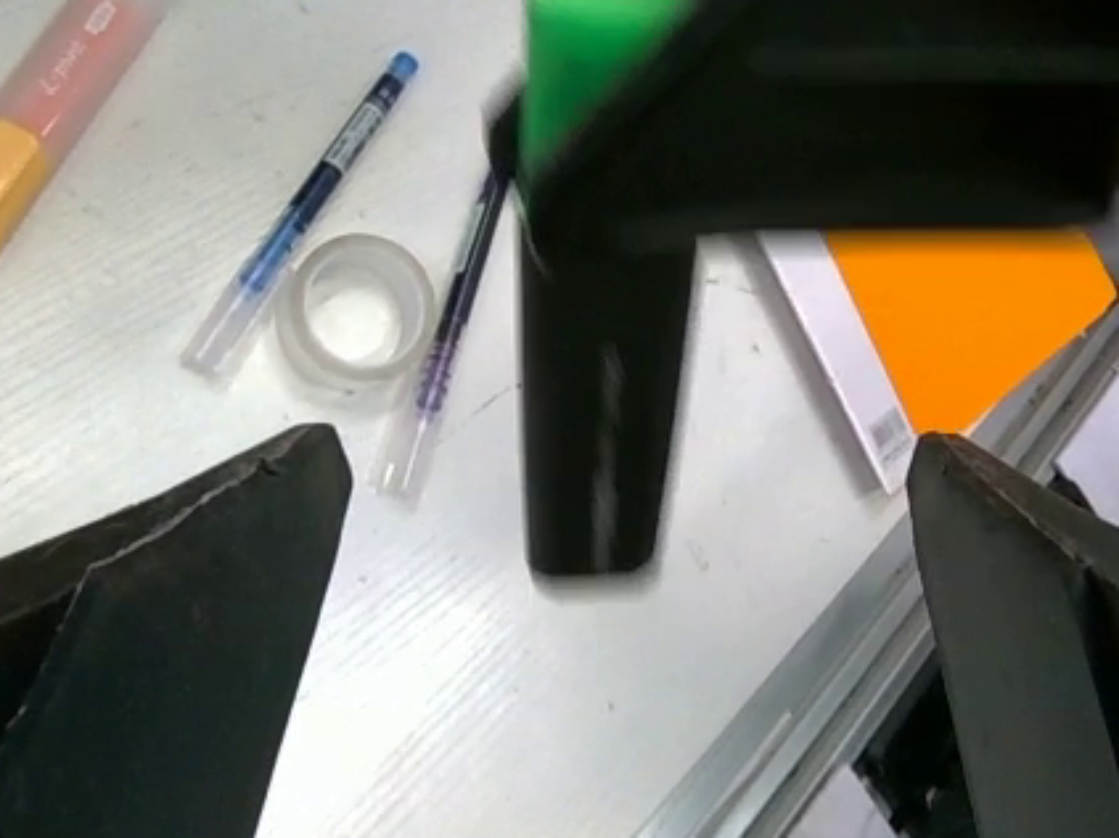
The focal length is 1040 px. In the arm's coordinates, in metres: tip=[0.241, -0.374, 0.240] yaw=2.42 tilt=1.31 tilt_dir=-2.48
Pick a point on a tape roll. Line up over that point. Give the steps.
Tape roll: at (355, 307)
Where the gripper would land: (609, 459)
Offset right in the picture ≈ 0.021 m, ignoring height (the point only appears left of the landing spot because of the viewpoint)
Offset up in the picture ≈ 0.100 m
Picture right, in the arm's axes = (cos(yaw), sin(yaw)) = (cos(2.42), sin(2.42)) = (-0.751, 0.661)
Picture up, in the arm's axes = (-sin(yaw), cos(yaw)) = (-0.661, -0.751)
Move = offset right × picture right + offset up × picture up = 0.021 × (-0.751, 0.661) + 0.100 × (-0.661, -0.751) = (-0.082, -0.061) m
New position = tip + move = (0.241, -0.374) + (-0.082, -0.061) = (0.159, -0.435) m
Distance to move = √((-0.082)² + (-0.061)²) = 0.102 m
Lined up already (within 0.02 m)? 0.102 ≥ 0.02, so no
